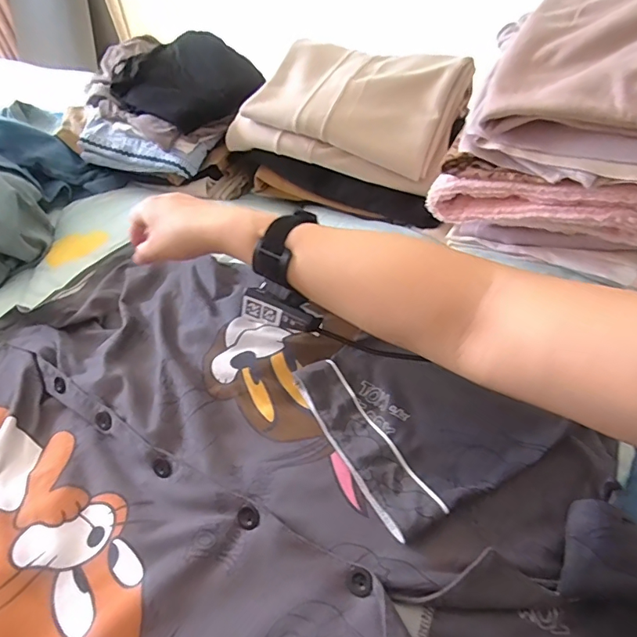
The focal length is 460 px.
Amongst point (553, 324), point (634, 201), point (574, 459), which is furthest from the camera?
point (634, 201)

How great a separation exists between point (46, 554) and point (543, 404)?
36.5 cm

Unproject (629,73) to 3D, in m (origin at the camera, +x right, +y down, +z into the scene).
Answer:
(0.263, -0.207, 0.386)

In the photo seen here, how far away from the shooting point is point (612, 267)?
1.563ft

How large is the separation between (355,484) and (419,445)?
0.204ft

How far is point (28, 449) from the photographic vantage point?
41.3 centimetres

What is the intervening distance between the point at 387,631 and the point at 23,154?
79.0 centimetres

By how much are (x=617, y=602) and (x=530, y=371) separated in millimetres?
170

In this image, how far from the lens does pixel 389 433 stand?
376mm

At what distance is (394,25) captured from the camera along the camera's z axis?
55.83 inches

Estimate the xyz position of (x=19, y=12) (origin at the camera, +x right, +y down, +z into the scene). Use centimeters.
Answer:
(-123.6, -126.5, 189.2)

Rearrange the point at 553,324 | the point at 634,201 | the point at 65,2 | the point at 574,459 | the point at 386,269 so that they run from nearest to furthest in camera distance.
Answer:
the point at 553,324 < the point at 386,269 < the point at 574,459 < the point at 634,201 < the point at 65,2

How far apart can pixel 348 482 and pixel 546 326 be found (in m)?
0.189

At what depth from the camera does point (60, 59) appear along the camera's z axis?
195.1 centimetres

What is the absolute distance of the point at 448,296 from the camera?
0.974 ft

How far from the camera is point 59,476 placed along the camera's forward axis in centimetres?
37.8

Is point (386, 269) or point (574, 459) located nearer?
point (386, 269)

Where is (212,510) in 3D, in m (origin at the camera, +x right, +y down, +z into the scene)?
(-0.081, 0.147, 0.349)

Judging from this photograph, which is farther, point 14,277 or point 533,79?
point 14,277

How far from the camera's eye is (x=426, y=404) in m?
0.402

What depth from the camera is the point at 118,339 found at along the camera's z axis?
0.465 m

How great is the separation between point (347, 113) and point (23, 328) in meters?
0.463

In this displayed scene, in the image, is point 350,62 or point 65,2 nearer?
point 350,62
